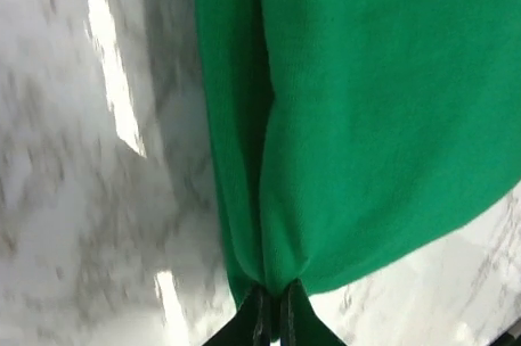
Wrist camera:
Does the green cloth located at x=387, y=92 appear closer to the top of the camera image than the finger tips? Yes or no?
Yes

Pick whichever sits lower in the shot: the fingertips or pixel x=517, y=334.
Pixel x=517, y=334

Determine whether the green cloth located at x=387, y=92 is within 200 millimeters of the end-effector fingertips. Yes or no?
Yes

